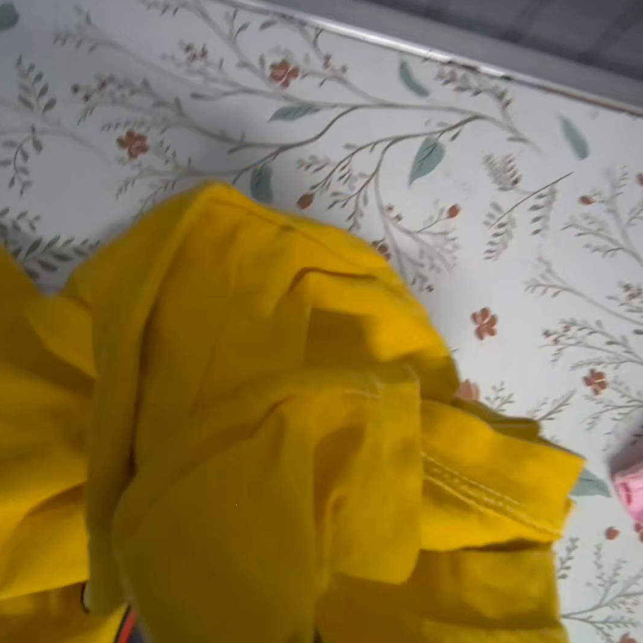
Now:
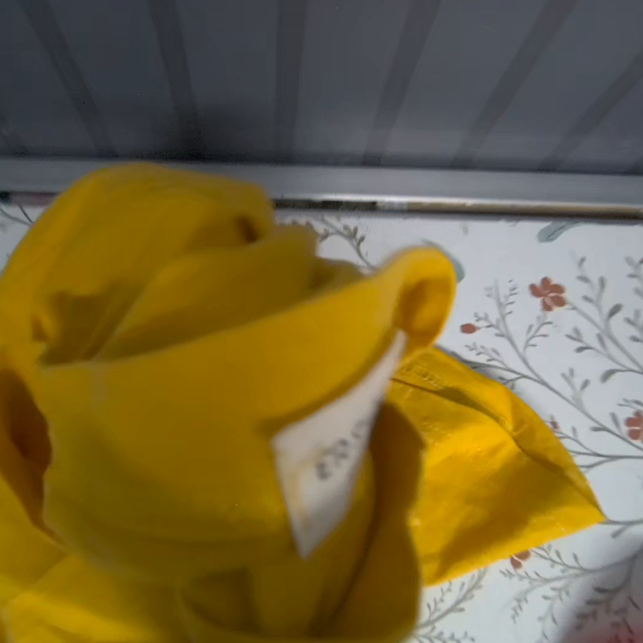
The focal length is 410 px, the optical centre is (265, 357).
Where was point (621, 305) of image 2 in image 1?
out of view
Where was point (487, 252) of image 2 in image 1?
[609, 138]
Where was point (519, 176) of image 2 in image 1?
[634, 82]
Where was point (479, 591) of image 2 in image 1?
[567, 407]
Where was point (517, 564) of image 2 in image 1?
[597, 391]
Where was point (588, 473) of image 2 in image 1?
out of view
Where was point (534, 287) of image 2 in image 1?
[641, 176]
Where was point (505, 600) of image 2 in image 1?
[584, 417]
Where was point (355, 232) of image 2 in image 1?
[503, 95]
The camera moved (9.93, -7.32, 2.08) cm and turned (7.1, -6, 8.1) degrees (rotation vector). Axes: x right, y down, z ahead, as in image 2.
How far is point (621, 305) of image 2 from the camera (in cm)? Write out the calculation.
In image 1: out of view, so can't triangulate
Depth by eye ≈ 21.9 cm
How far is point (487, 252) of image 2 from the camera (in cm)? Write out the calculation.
In image 1: (609, 138)
Lens distortion: small, but non-square pixels can throw off triangulation
Depth by eye ≈ 22.6 cm
